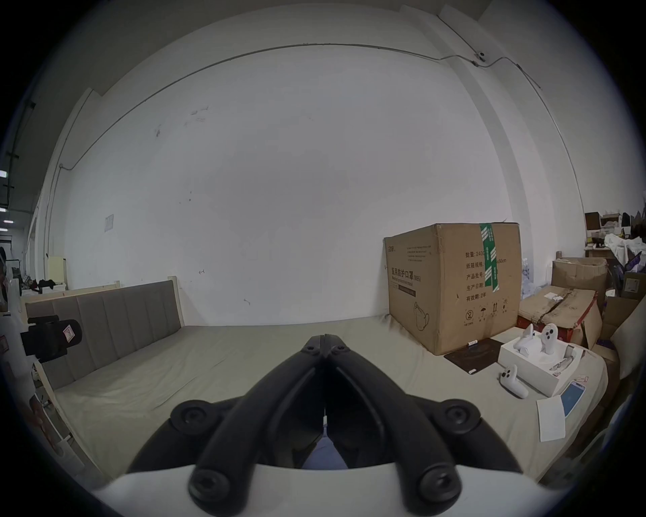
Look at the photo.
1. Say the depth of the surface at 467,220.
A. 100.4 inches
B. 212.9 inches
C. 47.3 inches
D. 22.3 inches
C
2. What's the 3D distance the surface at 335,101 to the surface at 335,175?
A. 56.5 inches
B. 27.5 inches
B
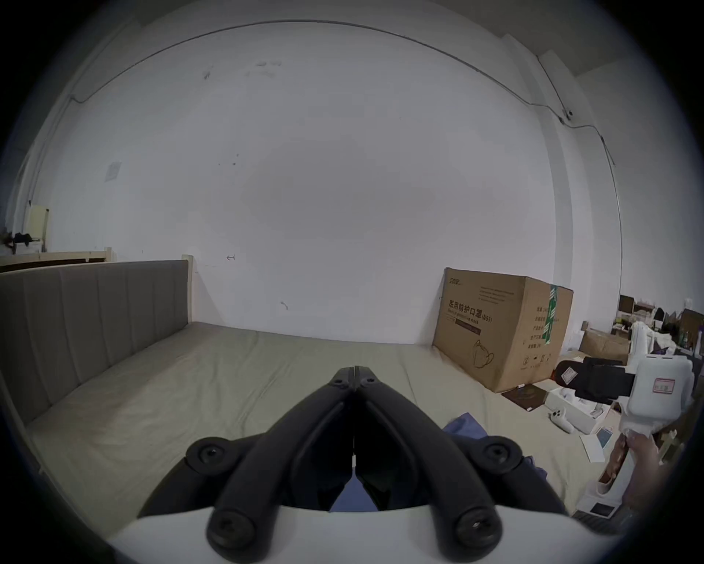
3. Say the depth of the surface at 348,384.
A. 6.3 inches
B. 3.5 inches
B
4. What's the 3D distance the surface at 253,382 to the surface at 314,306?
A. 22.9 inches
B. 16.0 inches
A
